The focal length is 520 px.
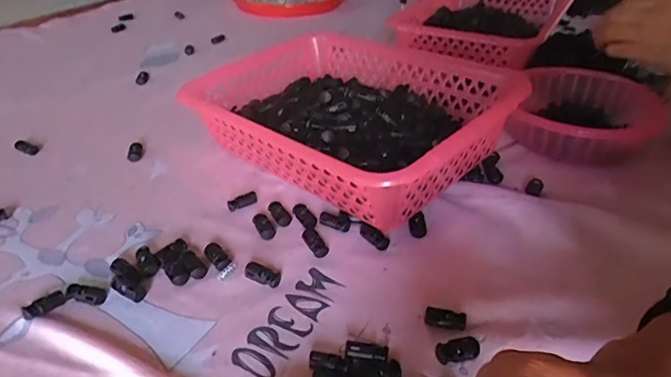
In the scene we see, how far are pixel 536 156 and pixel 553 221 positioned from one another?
120mm

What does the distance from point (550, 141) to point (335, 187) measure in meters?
0.24

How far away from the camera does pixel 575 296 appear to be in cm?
38.2

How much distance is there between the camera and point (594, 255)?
415mm

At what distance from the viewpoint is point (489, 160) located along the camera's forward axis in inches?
20.48

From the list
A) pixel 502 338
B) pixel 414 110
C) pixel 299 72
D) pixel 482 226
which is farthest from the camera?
pixel 299 72

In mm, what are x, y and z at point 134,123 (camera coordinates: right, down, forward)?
(-233, -75, 601)

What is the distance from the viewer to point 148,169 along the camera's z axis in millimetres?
534

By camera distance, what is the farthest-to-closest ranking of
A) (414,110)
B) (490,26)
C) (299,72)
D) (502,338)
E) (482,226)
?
(490,26)
(299,72)
(414,110)
(482,226)
(502,338)

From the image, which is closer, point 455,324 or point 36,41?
point 455,324

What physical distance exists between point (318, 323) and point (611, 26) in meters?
0.45

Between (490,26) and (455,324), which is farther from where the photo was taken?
(490,26)

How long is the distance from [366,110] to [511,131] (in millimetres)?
177

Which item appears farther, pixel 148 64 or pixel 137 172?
pixel 148 64

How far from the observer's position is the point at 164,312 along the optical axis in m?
0.37

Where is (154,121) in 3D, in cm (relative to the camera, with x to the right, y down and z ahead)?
(-21.0, -7.7, 60.2)

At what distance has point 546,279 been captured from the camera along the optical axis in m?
0.40

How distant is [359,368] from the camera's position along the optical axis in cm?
32.2

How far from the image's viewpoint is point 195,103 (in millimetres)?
518

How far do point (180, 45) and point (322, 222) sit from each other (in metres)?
0.52

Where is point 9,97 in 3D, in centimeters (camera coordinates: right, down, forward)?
(-42.0, -11.8, 67.1)

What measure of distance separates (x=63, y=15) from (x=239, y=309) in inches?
32.35

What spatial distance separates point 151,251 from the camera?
0.42 metres
